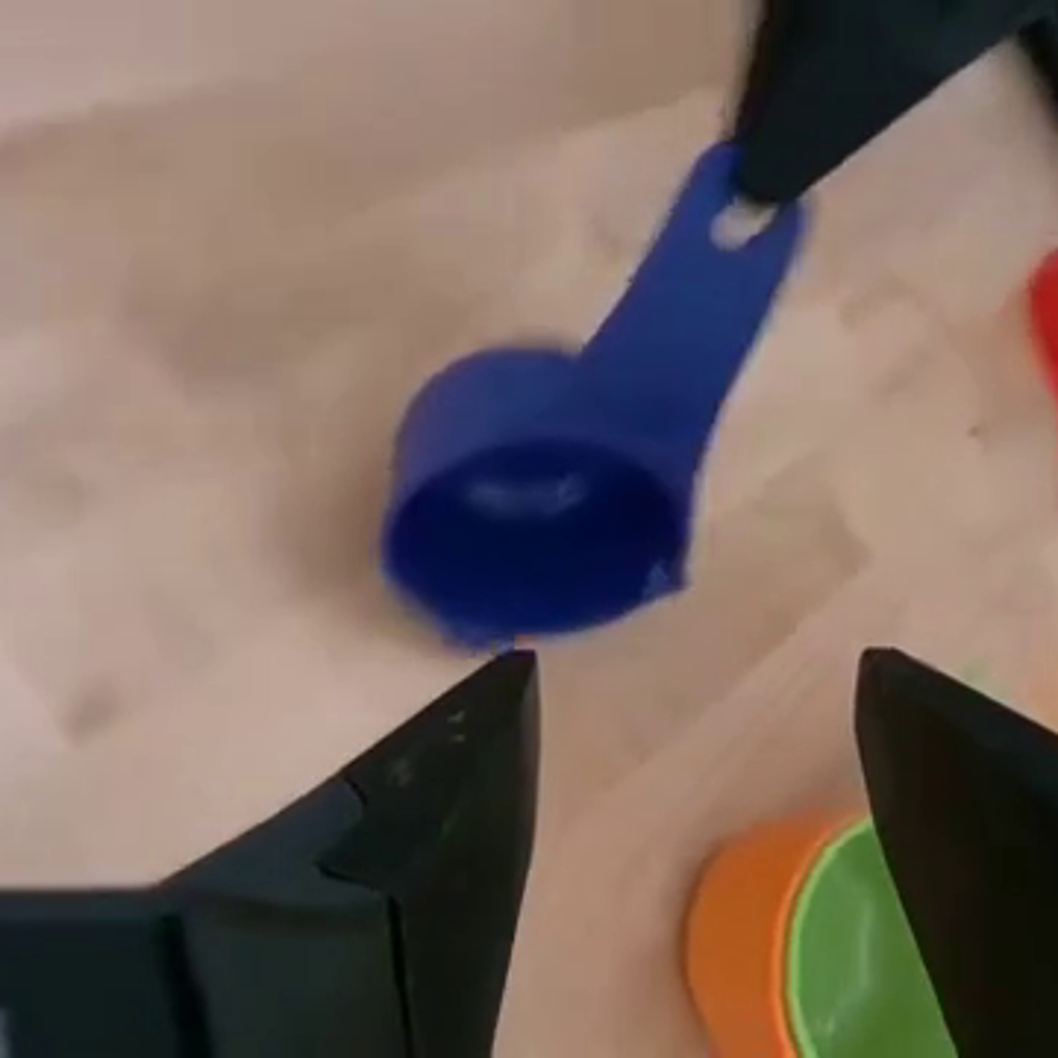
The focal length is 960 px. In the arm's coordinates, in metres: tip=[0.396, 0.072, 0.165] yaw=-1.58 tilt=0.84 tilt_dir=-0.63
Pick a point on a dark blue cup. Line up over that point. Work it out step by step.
Dark blue cup: at (542, 512)
Going straight down, the gripper lands at: (305, 776)
Gap right in the image ≈ 0.048 m
Gap up in the image ≈ 0.069 m
Image right, in the arm's axes = (cos(yaw), sin(yaw)) = (cos(-1.58), sin(-1.58)) = (-0.009, -1.000)
Image up, in the arm's axes = (-sin(yaw), cos(yaw)) = (1.000, -0.009)
Move = gap right · image right + gap up · image up = 0.048 · (-0.009, -1.000) + 0.069 · (1.000, -0.009) = (0.069, -0.049) m
New position = tip + move = (0.396, 0.072) + (0.069, -0.049) = (0.465, 0.023) m
Length of the move = √(0.069² + (-0.049)²) = 0.085 m
Lined up before the move (within 0.02 m)? 0.085 ≥ 0.02, so no
